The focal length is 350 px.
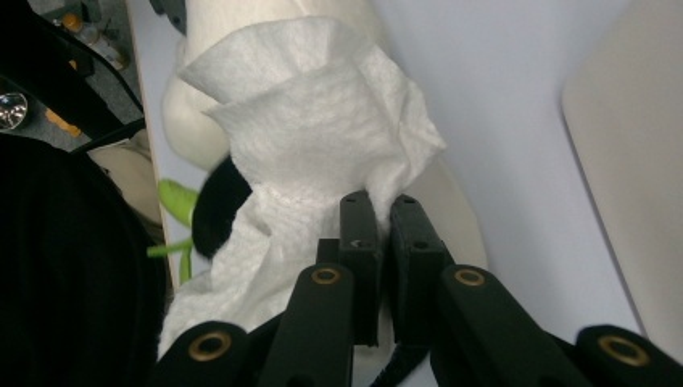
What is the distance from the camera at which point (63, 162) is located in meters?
0.361

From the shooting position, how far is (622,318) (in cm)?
21.8

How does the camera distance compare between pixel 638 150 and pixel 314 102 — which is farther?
pixel 638 150

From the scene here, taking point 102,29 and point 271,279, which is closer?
point 271,279

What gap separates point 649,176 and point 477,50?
148 millimetres

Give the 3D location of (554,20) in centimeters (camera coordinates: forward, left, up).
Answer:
(27.1, -16.8, 13.7)

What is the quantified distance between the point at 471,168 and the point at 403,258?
19.4 cm

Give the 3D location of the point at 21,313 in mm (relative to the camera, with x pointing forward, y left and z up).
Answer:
(272, 249, -93)

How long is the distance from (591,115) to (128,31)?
4.571 feet

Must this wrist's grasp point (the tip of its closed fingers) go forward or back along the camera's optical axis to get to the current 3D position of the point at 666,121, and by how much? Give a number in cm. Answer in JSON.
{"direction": "forward", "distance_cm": 5.2}

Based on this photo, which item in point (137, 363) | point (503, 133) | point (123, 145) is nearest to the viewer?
point (503, 133)

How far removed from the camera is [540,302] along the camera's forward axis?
0.226 metres

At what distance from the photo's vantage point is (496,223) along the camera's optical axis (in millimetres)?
241

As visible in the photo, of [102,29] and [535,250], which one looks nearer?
[535,250]

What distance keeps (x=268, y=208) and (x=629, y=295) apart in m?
0.239

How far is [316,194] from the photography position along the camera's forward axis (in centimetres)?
12.0

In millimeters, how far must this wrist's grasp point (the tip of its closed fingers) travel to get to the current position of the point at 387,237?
15

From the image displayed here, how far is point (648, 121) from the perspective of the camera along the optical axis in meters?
0.175

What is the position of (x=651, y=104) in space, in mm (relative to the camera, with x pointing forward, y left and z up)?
(171, -153, 45)

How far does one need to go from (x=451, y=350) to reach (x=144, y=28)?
37.0 centimetres

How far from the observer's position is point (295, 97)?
0.104 m

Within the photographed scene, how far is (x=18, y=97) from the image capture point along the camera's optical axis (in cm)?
109.0

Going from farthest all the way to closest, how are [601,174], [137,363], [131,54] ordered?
1. [131,54]
2. [137,363]
3. [601,174]

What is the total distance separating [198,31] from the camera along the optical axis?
15.8 cm

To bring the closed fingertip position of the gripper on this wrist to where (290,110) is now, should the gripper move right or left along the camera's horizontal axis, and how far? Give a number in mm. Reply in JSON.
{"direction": "left", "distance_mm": 24}

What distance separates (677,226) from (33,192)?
18.69 inches

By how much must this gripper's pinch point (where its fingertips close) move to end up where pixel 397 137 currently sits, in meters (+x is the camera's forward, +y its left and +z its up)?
(0.002, -0.009, 0.027)
